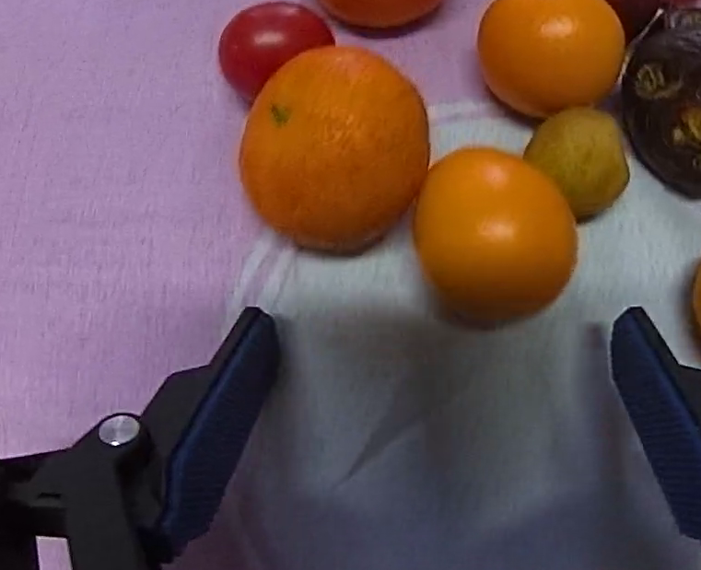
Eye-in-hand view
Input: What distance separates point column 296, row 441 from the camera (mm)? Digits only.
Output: 121
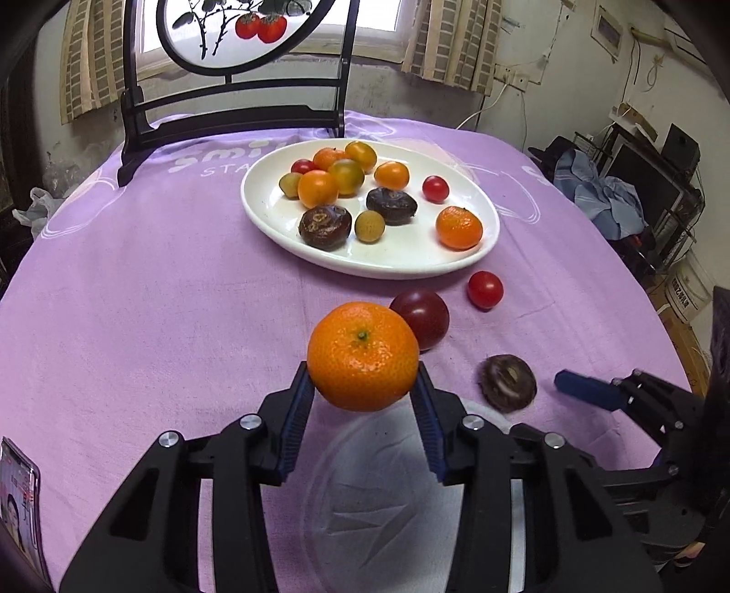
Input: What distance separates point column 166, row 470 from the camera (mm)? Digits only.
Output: 51
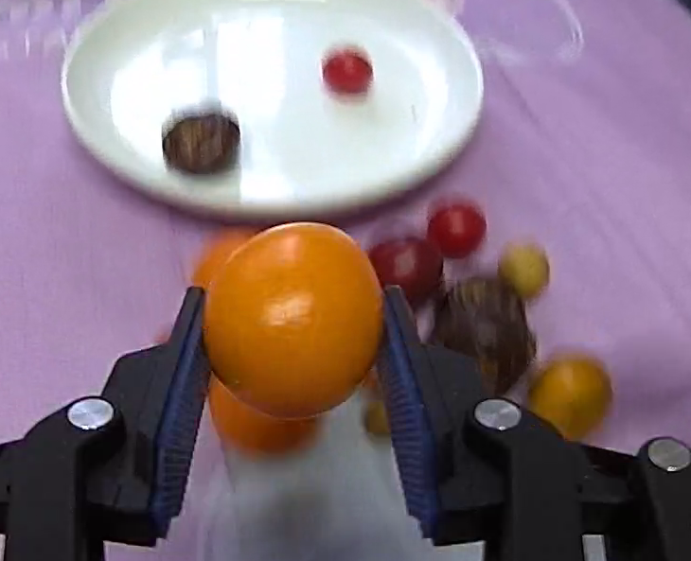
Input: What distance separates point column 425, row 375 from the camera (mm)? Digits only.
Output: 97
